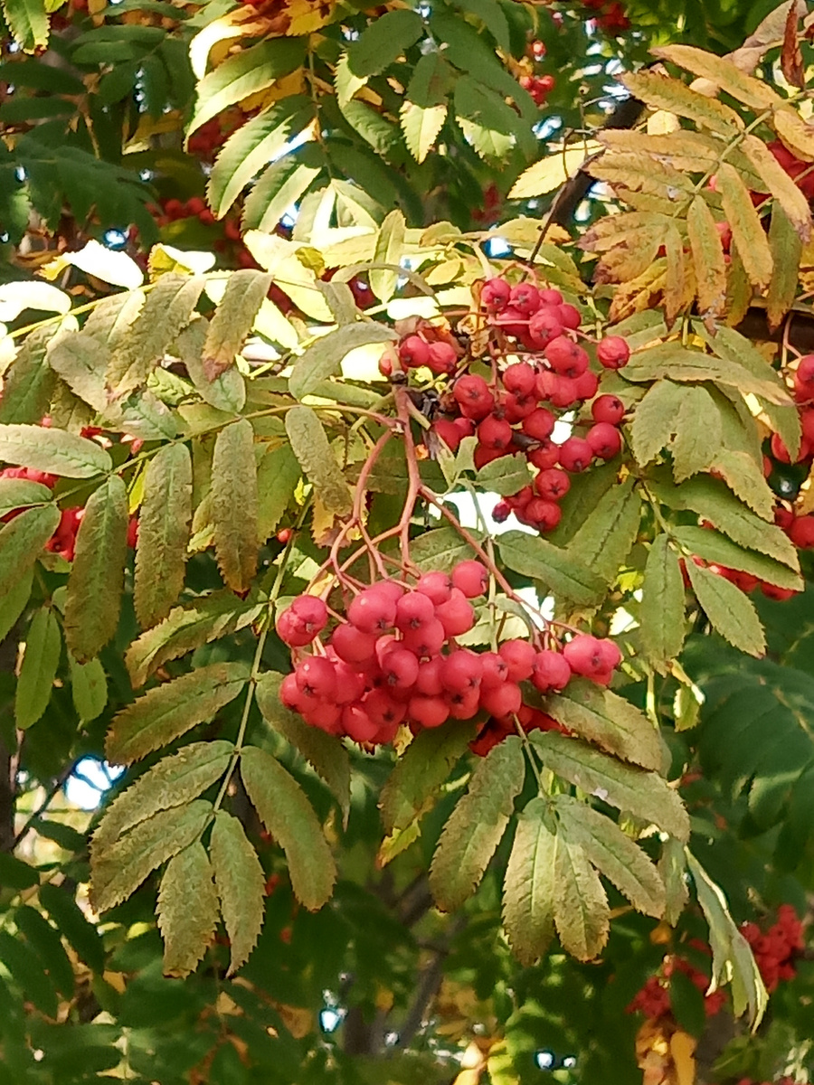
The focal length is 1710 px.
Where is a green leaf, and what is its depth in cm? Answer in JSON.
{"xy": [162, 533], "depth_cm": 47.3}
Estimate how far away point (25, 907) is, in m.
0.734
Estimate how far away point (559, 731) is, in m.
0.479
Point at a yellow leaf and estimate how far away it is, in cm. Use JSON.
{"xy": [722, 75], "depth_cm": 56.1}
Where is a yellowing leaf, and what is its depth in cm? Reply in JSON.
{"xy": [186, 910], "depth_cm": 45.1}
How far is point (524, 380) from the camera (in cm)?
51.3
